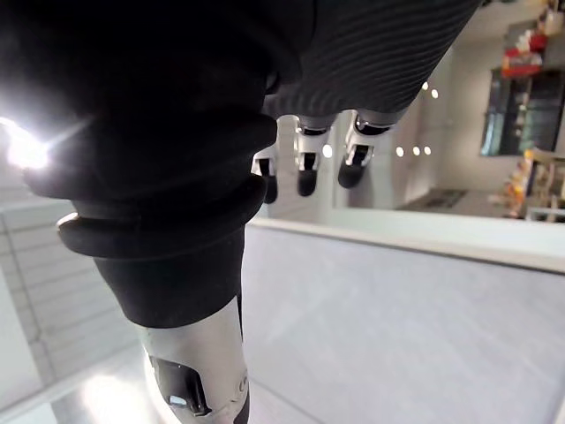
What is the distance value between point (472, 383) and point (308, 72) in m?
0.787

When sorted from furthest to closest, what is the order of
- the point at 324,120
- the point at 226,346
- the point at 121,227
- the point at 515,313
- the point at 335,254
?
1. the point at 335,254
2. the point at 515,313
3. the point at 324,120
4. the point at 226,346
5. the point at 121,227

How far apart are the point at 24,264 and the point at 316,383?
151.2 centimetres

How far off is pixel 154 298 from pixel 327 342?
2.875 feet

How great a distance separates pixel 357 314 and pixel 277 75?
2.576ft

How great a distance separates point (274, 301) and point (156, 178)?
3.153ft

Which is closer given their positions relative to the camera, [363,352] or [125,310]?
[125,310]

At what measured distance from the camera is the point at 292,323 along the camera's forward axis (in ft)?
3.037

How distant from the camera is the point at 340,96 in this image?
79 millimetres

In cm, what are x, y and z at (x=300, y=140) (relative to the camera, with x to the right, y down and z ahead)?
(1.4, -5.0, 16.1)

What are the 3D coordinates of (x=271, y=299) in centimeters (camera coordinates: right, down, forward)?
(-1.9, 27.5, 96.8)

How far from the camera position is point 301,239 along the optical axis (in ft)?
2.694

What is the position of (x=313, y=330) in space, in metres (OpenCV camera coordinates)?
(0.121, 0.351, 0.873)

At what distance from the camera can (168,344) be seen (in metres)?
0.074

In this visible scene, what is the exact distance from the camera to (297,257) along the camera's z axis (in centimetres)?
84.6

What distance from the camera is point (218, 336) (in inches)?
3.08

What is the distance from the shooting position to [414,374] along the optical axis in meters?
0.682

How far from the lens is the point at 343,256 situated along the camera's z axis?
2.419 ft

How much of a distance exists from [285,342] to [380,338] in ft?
1.225

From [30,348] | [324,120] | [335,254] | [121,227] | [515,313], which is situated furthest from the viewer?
[30,348]

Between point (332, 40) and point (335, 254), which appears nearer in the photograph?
point (332, 40)

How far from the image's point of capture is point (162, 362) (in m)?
0.076

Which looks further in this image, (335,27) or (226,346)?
(226,346)
